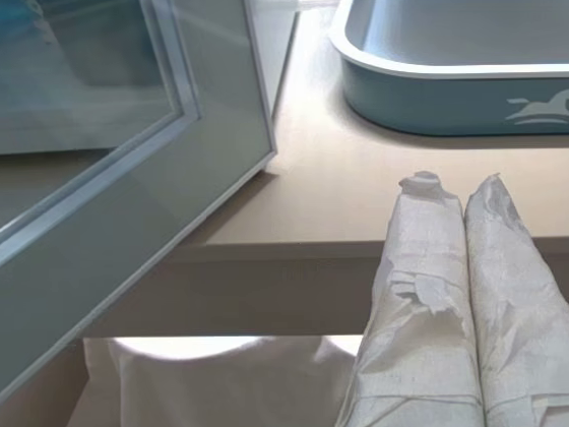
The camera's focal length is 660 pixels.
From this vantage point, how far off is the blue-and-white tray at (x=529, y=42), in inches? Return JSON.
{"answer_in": 26.3}
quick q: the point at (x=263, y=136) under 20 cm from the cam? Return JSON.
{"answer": false}
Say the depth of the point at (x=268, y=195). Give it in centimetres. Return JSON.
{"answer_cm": 50.3}
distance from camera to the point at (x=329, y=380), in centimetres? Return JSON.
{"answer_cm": 70.9}
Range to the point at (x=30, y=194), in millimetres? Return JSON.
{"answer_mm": 550}
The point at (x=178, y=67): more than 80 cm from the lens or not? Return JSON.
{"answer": false}
